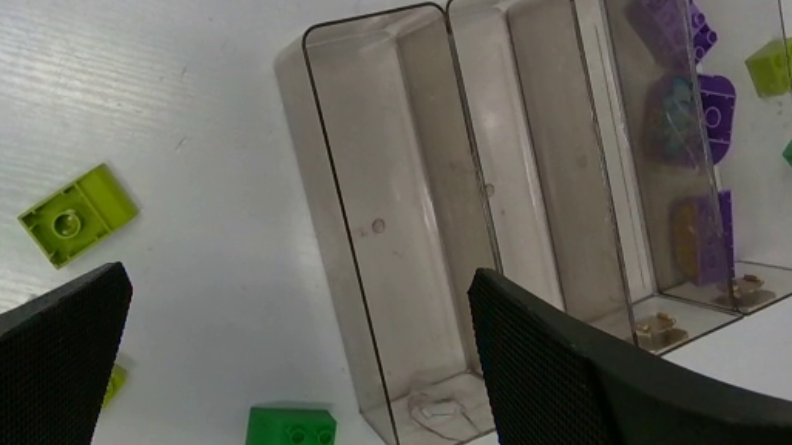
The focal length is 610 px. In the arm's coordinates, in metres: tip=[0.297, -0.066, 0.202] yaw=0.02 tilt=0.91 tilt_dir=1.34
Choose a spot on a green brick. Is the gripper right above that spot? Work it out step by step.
Green brick: pixel (87, 210)
Spot straight below the gripper: (205, 230)
Offset right in the picture ≈ -0.060 m
Offset up in the picture ≈ 0.010 m
Picture right, in the arm's axes = (cos(yaw), sin(yaw)) = (cos(0.02), sin(0.02)) = (1.000, 0.020)
Picture up, in the arm's axes = (-sin(yaw), cos(yaw)) = (-0.020, 1.000)
Move = offset right × picture right + offset up × picture up = -0.060 × (1.000, 0.020) + 0.010 × (-0.020, 1.000) = (-0.060, 0.009) m
Goal = tip + move = (0.297, -0.066) + (-0.060, 0.009) = (0.237, -0.057) m
Distance to move = √((-0.060)² + 0.009²) = 0.061 m
Lined up (within 0.02 m)? 0.061 ≥ 0.02, so no
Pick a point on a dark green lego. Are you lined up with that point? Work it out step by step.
Dark green lego: pixel (289, 439)
Spot straight below the gripper: (205, 230)
Offset right in the picture ≈ 0.045 m
Offset up in the picture ≈ -0.115 m
Picture right, in the arm's axes = (cos(yaw), sin(yaw)) = (cos(0.02), sin(0.02)) = (1.000, 0.020)
Picture up, in the arm's axes = (-sin(yaw), cos(yaw)) = (-0.020, 1.000)
Move = offset right × picture right + offset up × picture up = 0.045 × (1.000, 0.020) + (-0.115) × (-0.020, 1.000) = (0.047, -0.114) m
Goal = tip + move = (0.297, -0.066) + (0.047, -0.114) = (0.344, -0.180) m
Distance to move = √(0.047² + (-0.114)²) = 0.123 m
Lined up (within 0.02 m)? 0.123 ≥ 0.02, so no
